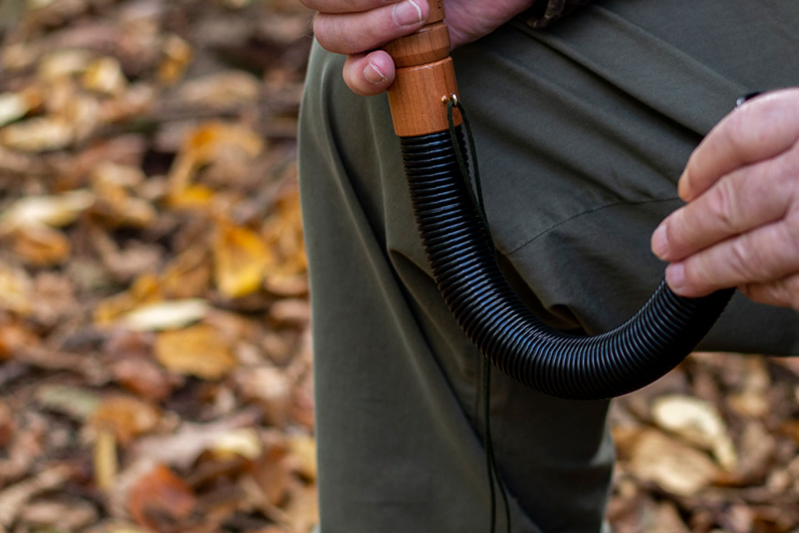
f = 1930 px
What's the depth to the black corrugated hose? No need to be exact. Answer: 949 millimetres.
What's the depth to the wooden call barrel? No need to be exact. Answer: 952 millimetres.
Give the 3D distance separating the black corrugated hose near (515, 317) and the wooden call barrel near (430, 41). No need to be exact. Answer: 143 millimetres.
